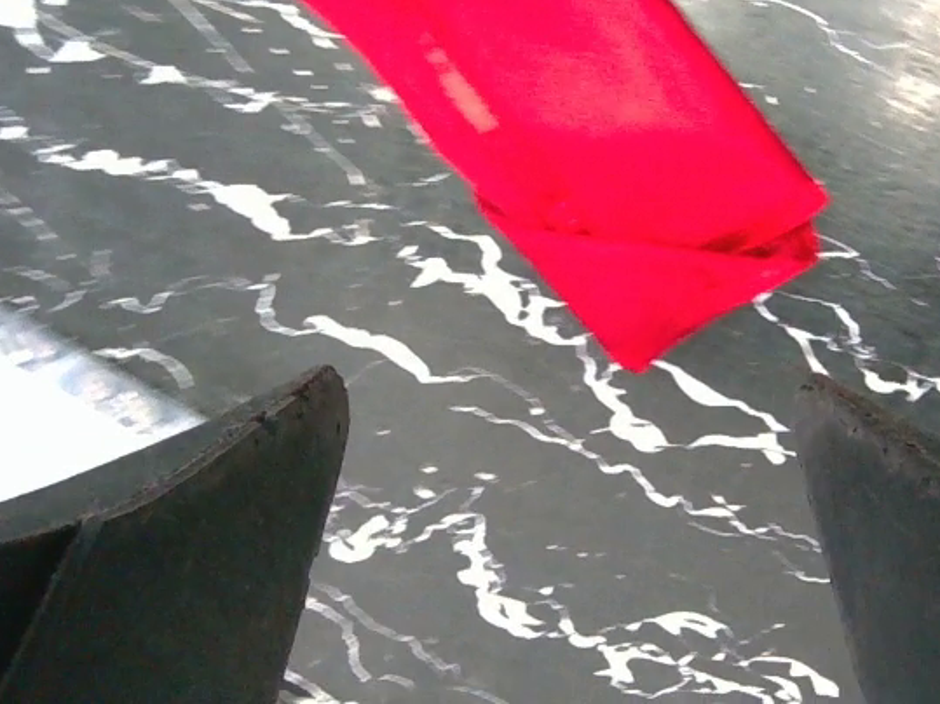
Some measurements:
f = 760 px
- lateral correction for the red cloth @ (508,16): 19 millimetres left
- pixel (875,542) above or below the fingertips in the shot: below
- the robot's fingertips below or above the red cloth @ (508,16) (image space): below
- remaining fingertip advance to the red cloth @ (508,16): 128 millimetres
